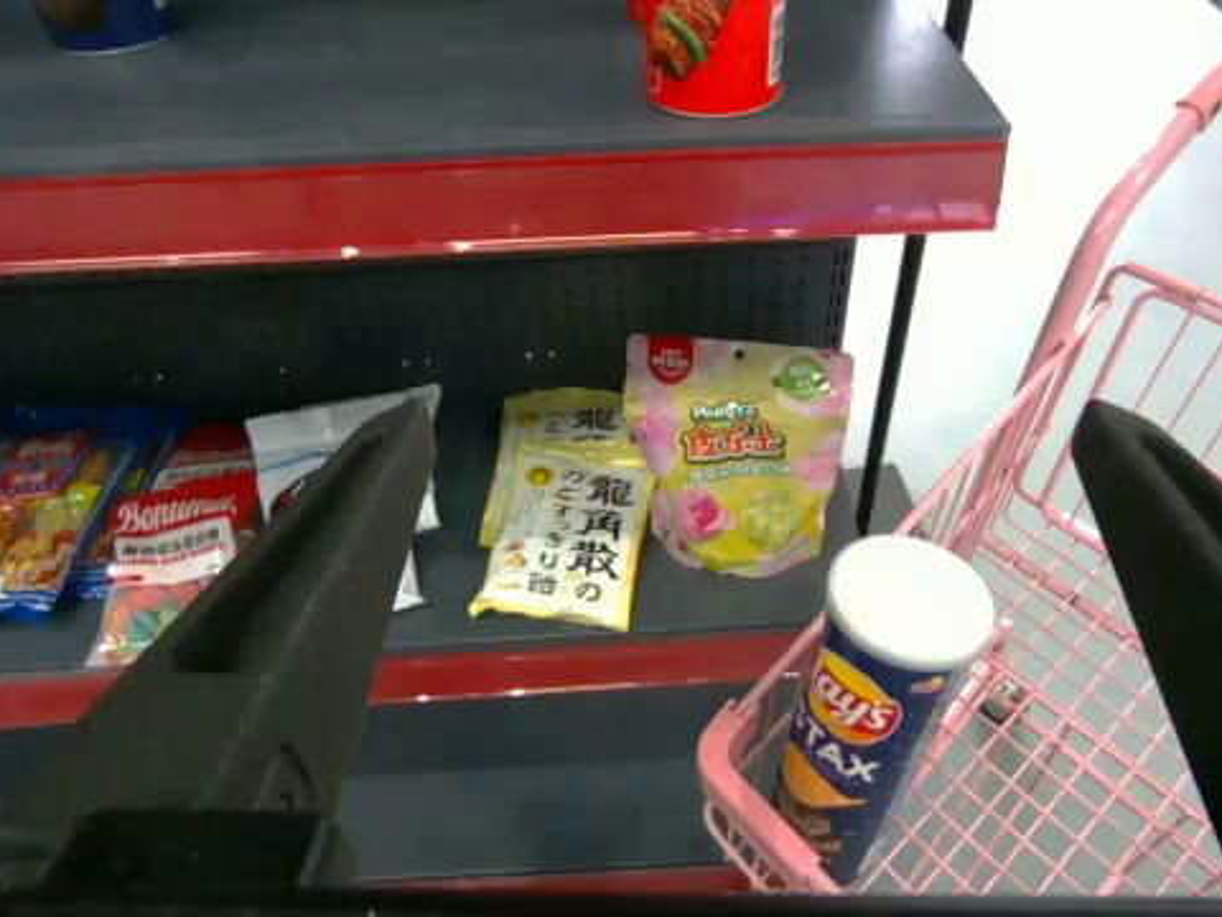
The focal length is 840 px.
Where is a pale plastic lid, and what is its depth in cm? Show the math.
Pixel: (910, 599)
Edge pixels: (832, 564), (987, 641)
Span in pixels = √((987 - 832)² + (641 - 564)²) = 173 px
Real span ≈ 6.5 cm
Depth = focal length × real span / span in pixels = 840 × 6.5 / 173 = 31.6 cm
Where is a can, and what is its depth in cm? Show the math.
Pixel: (724, 80)
Edge pixels: (647, 58), (782, 58)
Span in pixels = 782 - 647 = 135 px
Real span ≈ 6.2 cm
Depth = focal length × real span / span in pixels = 840 × 6.2 / 135 = 38.6 cm
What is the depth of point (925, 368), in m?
1.868
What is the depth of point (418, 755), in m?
1.037
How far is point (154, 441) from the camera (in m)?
0.819
